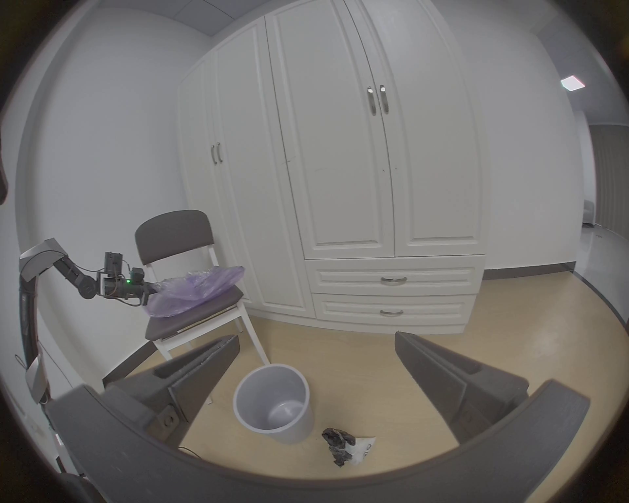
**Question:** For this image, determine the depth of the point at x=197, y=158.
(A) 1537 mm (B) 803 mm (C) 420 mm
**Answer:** (B) 803 mm

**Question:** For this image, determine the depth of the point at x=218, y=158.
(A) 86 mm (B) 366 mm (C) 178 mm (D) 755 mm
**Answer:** (D) 755 mm

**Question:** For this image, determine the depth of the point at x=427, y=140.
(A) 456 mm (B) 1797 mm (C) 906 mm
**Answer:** (A) 456 mm

